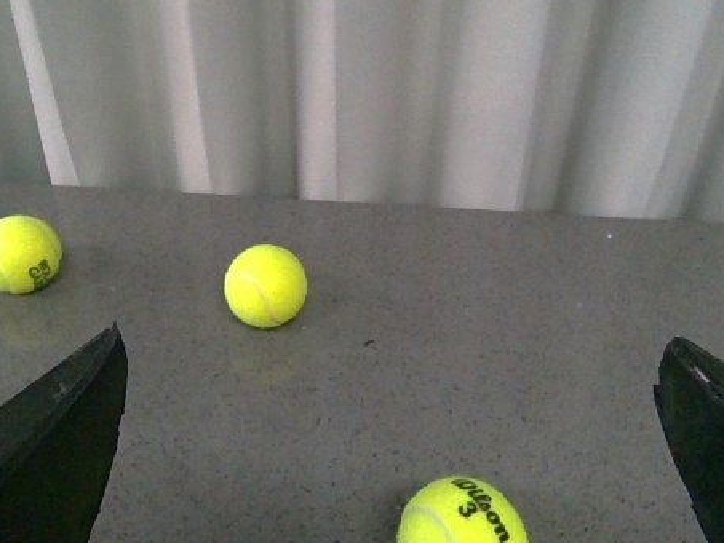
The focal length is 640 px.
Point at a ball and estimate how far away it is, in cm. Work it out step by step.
Location: (462, 535)
Edge pixels: (398, 530), (525, 530)
Size in the image = 525 - 398 = 127 px
Actual size ≈ 6.3 cm
Distance = focal length · actual size / size in the image = 640 · 6.3 / 127 = 31.7 cm
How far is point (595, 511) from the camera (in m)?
0.381
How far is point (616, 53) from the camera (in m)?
0.639
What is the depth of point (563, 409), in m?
0.452
